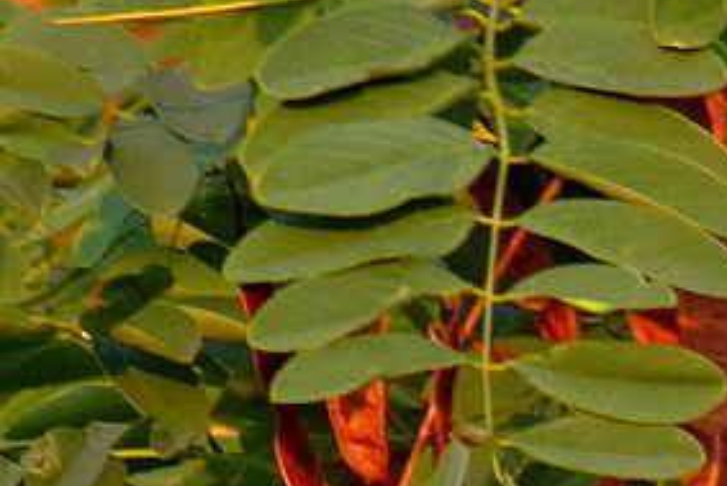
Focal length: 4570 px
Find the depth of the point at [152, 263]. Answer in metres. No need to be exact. 0.82
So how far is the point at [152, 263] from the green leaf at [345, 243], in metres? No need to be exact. 0.09
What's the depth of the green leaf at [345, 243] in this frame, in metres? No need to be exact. 0.75
